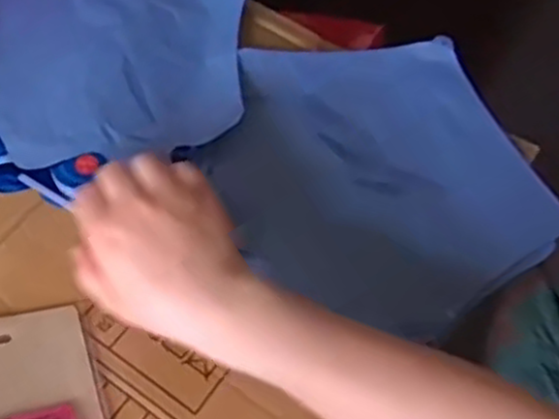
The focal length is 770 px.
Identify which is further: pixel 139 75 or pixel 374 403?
pixel 139 75

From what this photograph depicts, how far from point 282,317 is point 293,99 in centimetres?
21.8

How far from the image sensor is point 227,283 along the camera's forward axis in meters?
0.396

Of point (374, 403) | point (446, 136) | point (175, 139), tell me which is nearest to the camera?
point (374, 403)

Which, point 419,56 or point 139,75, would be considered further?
point 419,56

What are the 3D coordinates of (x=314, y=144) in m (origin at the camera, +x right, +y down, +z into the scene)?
(0.021, -0.045, 0.560)

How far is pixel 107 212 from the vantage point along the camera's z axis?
41.4 cm

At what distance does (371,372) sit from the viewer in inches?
15.63

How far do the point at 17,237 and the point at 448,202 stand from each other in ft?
0.954

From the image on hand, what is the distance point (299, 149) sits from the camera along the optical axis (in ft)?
1.809

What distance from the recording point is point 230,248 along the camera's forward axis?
1.344 ft

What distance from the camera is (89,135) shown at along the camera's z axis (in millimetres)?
511

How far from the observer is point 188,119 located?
21.11 inches

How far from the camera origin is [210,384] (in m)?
0.457

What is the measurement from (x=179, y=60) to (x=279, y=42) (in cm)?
9.7

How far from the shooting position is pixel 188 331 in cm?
40.1

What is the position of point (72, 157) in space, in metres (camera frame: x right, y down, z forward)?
(-0.136, -0.035, 0.496)

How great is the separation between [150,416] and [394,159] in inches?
10.06

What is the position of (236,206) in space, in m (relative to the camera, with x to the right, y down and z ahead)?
(-0.030, -0.002, 0.530)

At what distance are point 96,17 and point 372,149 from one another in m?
0.228

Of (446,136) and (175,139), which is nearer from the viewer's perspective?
(175,139)

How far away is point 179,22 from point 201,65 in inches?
1.92

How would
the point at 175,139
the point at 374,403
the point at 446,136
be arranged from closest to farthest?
the point at 374,403 → the point at 175,139 → the point at 446,136
